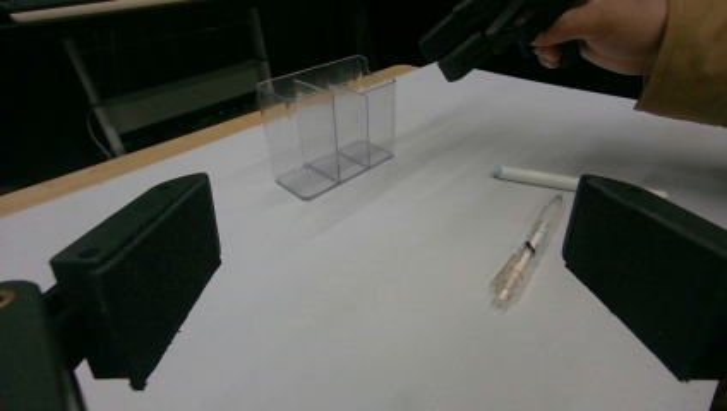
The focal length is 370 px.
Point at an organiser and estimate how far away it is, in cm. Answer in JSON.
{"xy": [331, 124], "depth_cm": 34.6}
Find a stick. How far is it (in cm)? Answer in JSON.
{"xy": [549, 178], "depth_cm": 35.4}
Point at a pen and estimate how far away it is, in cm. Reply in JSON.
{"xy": [523, 252], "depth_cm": 28.7}
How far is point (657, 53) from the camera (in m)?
0.306
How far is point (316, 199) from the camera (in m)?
0.365
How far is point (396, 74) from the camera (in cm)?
72.5
